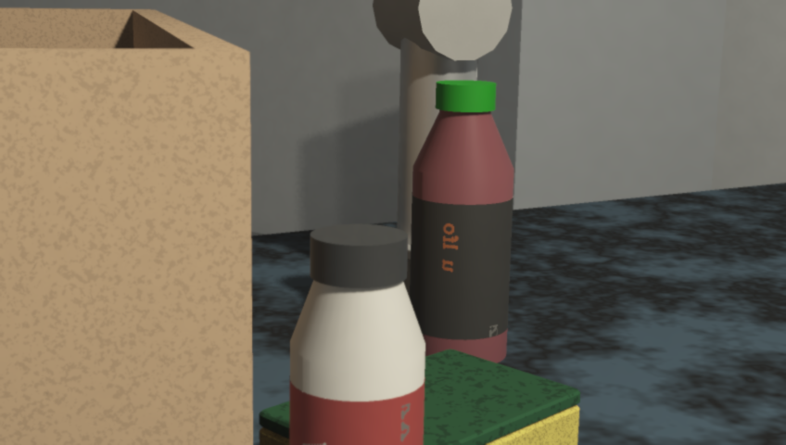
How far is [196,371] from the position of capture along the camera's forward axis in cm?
32.7

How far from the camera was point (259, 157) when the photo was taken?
368.9 centimetres

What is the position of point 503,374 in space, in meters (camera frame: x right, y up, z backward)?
(0.047, -0.064, -0.475)

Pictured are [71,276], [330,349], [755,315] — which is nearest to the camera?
[71,276]

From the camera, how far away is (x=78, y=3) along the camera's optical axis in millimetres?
4020

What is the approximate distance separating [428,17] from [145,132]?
13.34 inches

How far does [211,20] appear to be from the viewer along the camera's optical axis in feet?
12.143

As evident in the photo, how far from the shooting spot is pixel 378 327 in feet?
1.094

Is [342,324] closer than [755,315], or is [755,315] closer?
[342,324]

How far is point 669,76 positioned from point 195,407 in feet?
5.932

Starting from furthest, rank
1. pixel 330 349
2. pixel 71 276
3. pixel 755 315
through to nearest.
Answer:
pixel 755 315, pixel 330 349, pixel 71 276

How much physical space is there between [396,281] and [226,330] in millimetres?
52

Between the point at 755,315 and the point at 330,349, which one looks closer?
the point at 330,349

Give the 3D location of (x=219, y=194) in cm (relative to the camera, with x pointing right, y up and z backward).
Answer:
(-4.9, 0.8, -31.8)

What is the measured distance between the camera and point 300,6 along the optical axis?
3499 millimetres

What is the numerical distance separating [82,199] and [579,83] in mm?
1682

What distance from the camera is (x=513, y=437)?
42.9cm

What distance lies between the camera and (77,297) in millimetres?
314

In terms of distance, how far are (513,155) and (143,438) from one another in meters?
1.598

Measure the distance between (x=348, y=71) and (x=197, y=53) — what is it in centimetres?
316.3

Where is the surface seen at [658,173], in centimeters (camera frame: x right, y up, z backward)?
(48.7, 8.9, -205.3)

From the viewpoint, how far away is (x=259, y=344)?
23.43 inches
